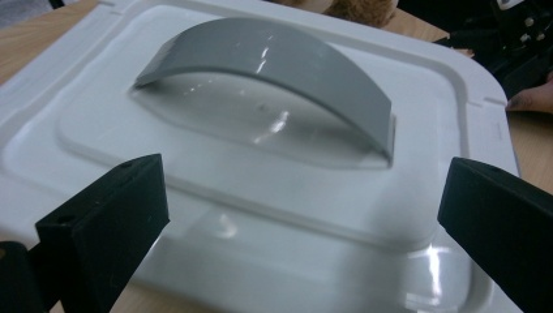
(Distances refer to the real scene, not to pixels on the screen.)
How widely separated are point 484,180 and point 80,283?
9.6 cm

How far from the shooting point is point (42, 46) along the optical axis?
0.343 meters

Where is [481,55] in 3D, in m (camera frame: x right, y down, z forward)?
(0.224, -0.111, 0.306)

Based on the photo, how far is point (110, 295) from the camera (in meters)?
0.063

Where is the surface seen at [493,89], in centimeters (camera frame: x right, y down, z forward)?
(15.1, -4.7, 19.6)

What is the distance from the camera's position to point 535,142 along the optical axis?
308mm

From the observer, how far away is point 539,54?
0.251m

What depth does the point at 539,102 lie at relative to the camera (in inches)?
11.18

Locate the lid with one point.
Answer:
[281, 196]

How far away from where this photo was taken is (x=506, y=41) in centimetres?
26.8

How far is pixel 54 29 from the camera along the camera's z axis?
0.361m

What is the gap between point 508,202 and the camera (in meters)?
0.067

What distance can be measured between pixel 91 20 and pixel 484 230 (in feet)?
0.890

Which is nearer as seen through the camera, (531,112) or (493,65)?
(493,65)

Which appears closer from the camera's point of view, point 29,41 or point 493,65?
point 493,65

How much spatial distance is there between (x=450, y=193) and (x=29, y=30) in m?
0.489

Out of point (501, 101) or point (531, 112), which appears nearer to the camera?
point (501, 101)

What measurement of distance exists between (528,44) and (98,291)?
14.03 inches
